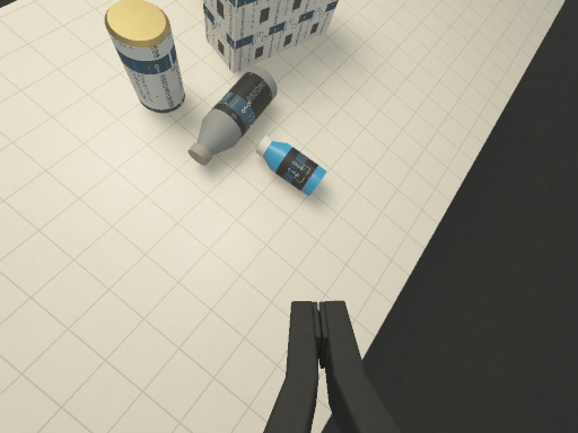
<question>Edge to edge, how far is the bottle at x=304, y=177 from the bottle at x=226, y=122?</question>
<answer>28 mm</answer>
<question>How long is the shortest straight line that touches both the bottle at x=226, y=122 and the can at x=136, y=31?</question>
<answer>51 mm</answer>
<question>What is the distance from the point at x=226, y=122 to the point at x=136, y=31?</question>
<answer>130 mm</answer>
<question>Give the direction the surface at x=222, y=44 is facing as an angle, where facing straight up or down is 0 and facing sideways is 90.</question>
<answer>90 degrees</answer>
